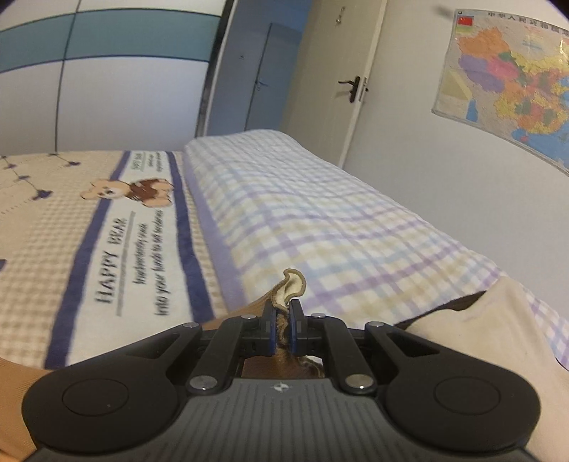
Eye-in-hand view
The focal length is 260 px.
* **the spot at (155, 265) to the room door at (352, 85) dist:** 1.60 m.
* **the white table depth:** White table not found.
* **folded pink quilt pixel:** Folded pink quilt not found.
